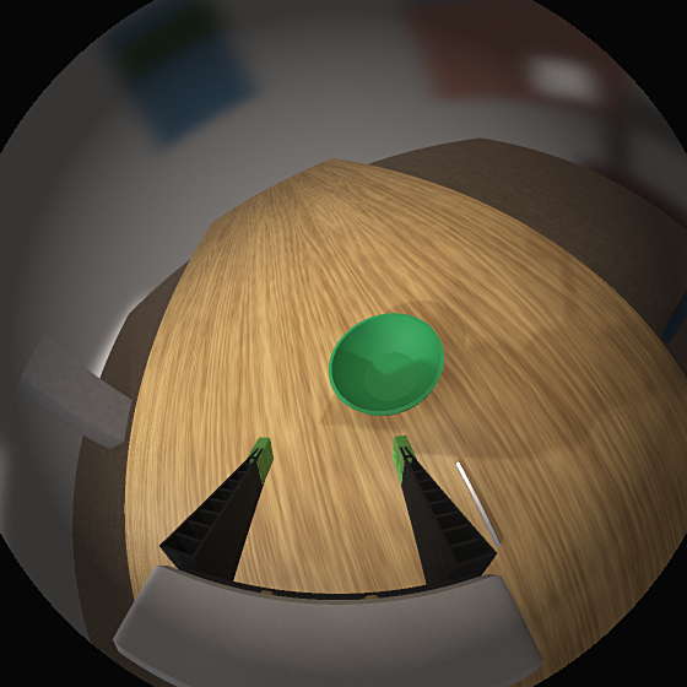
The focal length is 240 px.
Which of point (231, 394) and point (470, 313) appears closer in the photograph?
point (470, 313)

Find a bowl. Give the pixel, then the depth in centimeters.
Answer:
(387, 364), 21.9 centimeters

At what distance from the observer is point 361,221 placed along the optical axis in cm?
42.1

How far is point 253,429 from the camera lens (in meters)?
0.23

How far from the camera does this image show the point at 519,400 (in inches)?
6.21

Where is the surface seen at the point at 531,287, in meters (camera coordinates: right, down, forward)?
(0.210, -0.062, 0.211)

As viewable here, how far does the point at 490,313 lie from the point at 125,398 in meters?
2.92

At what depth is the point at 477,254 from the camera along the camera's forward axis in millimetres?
268

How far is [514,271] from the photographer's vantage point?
231 mm

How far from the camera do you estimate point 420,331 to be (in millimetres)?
203

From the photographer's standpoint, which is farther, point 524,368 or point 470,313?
point 470,313

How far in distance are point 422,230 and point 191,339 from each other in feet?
1.45

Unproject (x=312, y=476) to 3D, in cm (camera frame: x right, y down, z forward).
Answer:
(-2.6, 11.2, 18.4)

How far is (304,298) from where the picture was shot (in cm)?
33.0

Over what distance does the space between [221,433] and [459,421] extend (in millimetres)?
245

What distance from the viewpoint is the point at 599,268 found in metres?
0.91

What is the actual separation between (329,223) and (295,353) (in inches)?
12.63

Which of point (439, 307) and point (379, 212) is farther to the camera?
point (379, 212)
